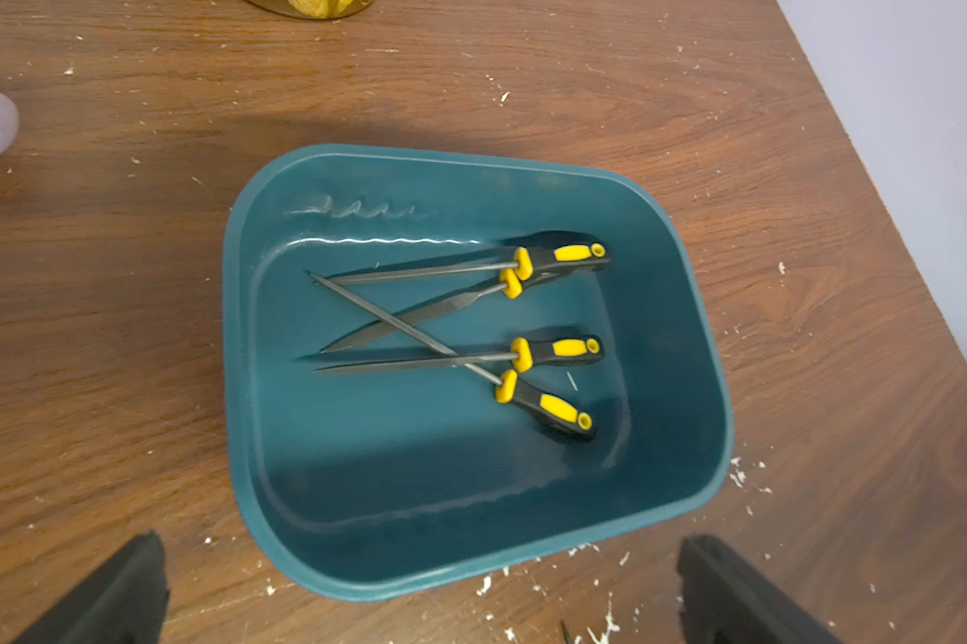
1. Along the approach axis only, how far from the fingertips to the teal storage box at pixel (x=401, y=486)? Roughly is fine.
0.12 m
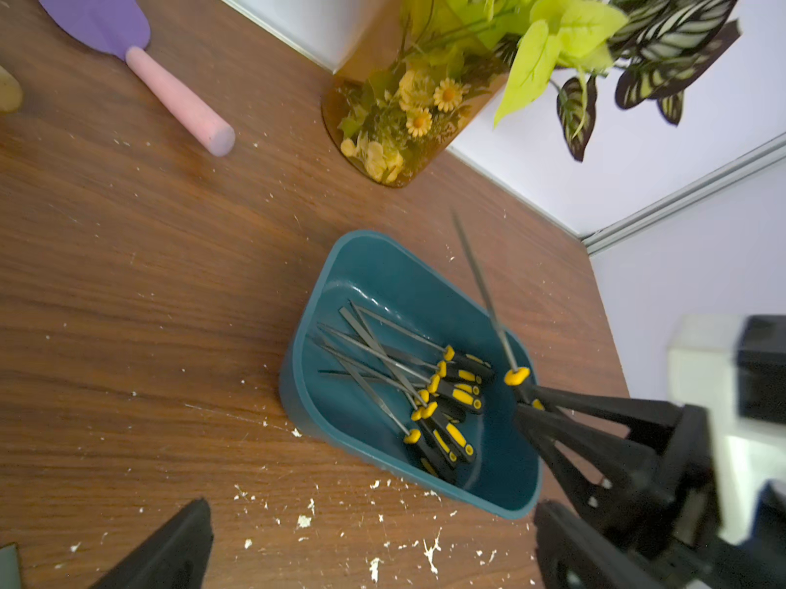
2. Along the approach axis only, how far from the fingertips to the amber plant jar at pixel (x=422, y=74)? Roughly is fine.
0.30 m
